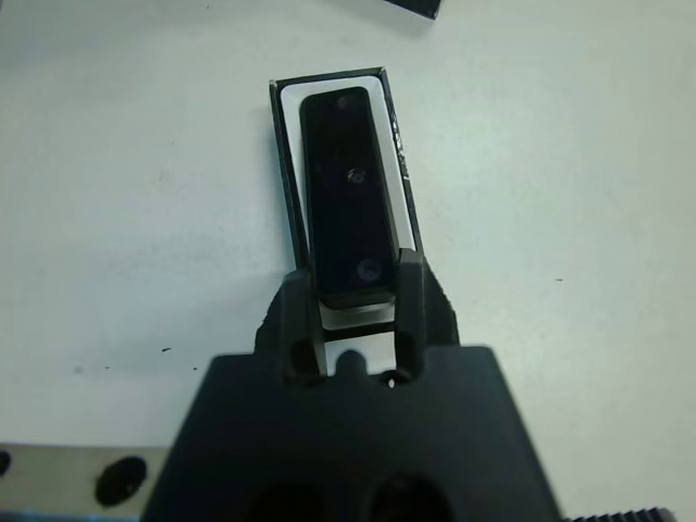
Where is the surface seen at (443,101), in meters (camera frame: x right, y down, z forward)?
(0.039, -0.083, 0.151)

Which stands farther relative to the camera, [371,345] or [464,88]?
[464,88]

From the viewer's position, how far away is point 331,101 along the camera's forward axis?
121 millimetres

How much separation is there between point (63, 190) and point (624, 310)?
0.251m

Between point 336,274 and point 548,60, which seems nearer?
point 336,274

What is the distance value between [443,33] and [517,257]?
11.4 centimetres

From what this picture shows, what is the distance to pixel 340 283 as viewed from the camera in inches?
4.23

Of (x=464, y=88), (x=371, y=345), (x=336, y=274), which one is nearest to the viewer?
(x=336, y=274)

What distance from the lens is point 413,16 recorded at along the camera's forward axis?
0.155 m

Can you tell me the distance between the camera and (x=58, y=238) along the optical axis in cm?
13.5

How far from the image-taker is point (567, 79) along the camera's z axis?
154 mm

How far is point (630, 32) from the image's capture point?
160 millimetres

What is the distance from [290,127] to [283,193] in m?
0.029

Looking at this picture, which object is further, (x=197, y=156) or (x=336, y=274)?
(x=197, y=156)

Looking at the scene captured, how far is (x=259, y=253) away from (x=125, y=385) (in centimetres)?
7.5

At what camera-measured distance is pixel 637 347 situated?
139 millimetres

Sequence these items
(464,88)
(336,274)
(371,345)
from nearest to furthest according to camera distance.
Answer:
1. (336,274)
2. (371,345)
3. (464,88)

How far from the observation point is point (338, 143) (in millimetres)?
118

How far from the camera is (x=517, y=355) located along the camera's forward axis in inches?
5.39

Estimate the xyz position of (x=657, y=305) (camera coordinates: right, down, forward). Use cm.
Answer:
(13.3, 1.1, 14.1)

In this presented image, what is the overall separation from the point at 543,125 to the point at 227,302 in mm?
164

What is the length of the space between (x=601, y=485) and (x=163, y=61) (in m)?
0.267

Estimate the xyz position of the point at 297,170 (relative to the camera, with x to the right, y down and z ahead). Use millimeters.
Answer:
(-23, -40, 119)
